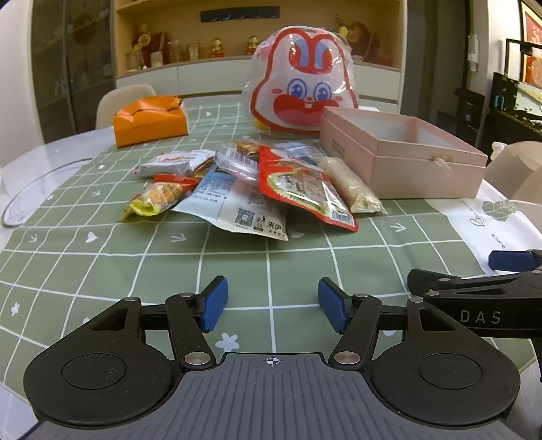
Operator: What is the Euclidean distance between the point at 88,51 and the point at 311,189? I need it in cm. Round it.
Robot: About 186 cm.
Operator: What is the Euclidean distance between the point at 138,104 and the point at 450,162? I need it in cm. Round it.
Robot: About 55 cm.
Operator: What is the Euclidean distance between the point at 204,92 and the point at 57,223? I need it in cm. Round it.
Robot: About 123 cm.
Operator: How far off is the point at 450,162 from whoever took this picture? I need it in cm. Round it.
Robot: Depth: 26 cm.
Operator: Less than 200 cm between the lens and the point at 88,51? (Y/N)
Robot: Y.
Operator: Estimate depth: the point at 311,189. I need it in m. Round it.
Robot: It's 0.22 m away.
